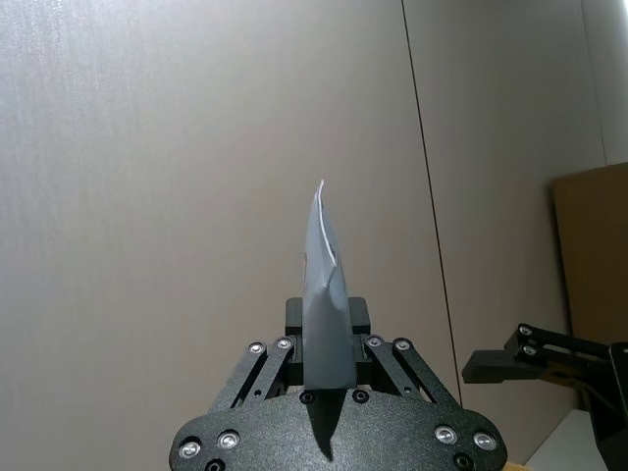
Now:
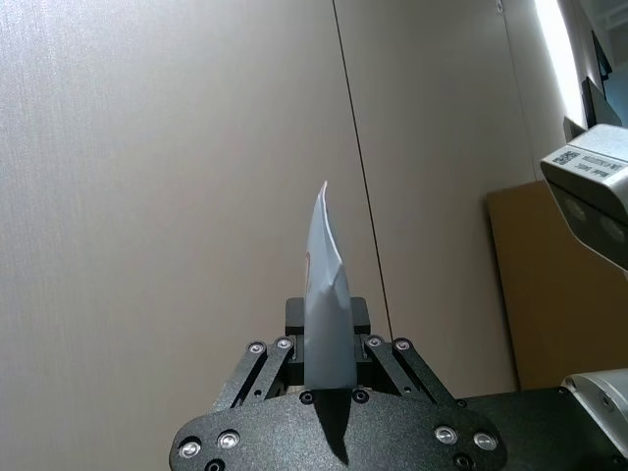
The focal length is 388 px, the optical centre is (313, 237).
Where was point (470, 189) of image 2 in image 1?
[534, 178]
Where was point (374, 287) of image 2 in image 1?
[435, 279]
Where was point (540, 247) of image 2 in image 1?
[612, 239]
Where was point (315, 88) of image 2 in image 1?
[377, 80]
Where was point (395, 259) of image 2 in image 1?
[457, 251]
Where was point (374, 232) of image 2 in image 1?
[435, 223]
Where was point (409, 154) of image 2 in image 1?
[471, 143]
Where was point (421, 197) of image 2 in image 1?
[483, 187]
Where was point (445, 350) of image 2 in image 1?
[507, 344]
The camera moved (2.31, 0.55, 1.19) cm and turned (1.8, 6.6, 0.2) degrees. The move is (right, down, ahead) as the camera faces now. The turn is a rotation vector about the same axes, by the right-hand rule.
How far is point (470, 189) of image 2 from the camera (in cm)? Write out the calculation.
Same point in image 1: (534, 178)
Lens distortion: small
With the camera's turn undone = (534, 178) rotated by (-1.8, -6.6, -0.2) degrees = (477, 193)
Shift in x = 477 - 470 = 7 px, too small to triangulate
Depth ~ 85.8 cm
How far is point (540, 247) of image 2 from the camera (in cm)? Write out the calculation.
Same point in image 1: (612, 239)
Lens distortion: small
With the camera's turn undone = (612, 239) rotated by (-1.8, -6.6, -0.2) degrees = (546, 250)
Shift in x = 546 - 540 = 6 px, too small to triangulate
Depth ~ 80.8 cm
